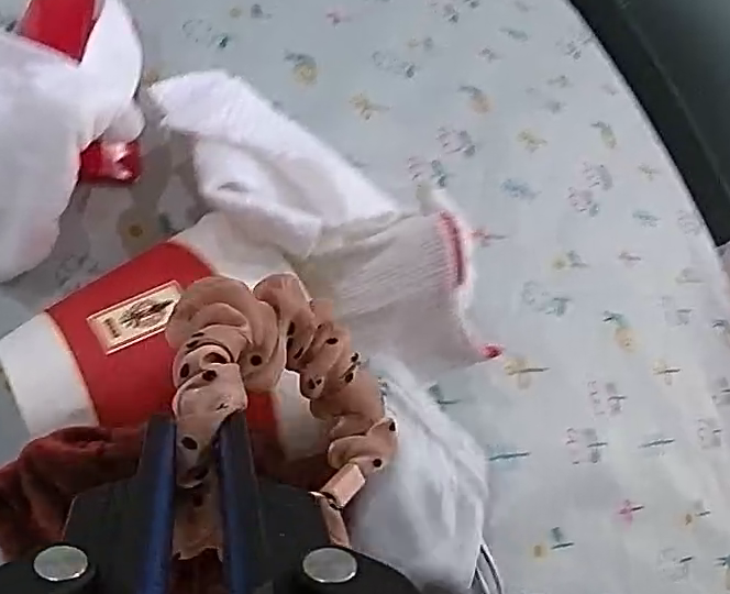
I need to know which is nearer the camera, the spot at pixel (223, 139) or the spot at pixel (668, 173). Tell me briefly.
The spot at pixel (223, 139), by the look of it.
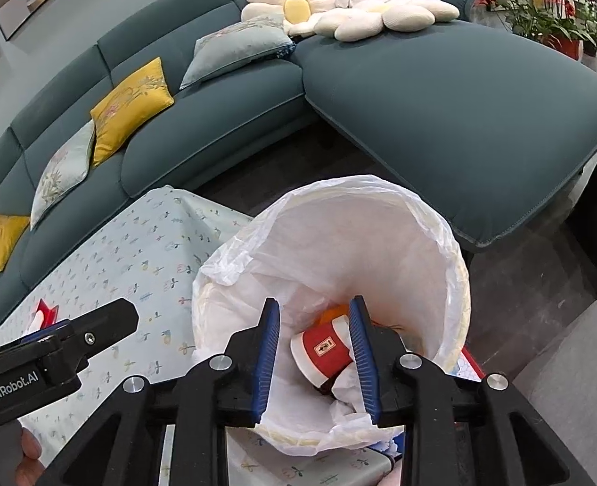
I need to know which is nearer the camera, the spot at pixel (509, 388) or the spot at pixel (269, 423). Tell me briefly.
The spot at pixel (509, 388), by the look of it.
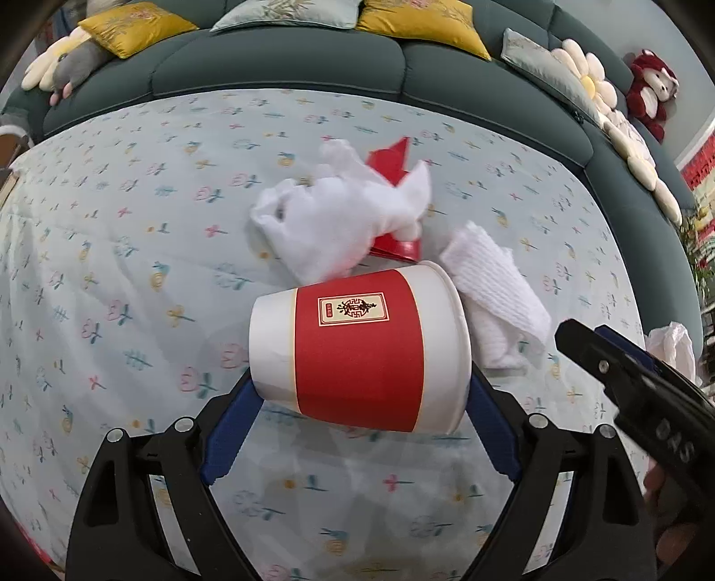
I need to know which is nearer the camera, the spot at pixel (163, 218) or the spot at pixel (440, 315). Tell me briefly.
The spot at pixel (440, 315), by the look of it.
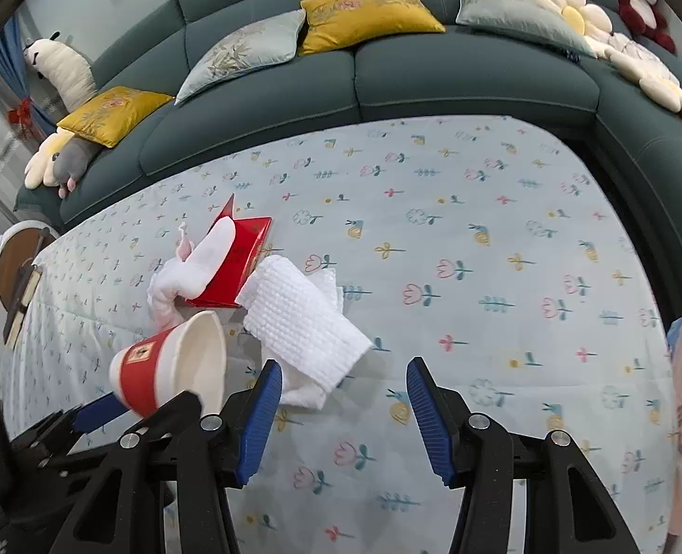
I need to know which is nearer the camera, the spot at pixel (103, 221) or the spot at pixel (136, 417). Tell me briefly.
The spot at pixel (136, 417), by the look of it.
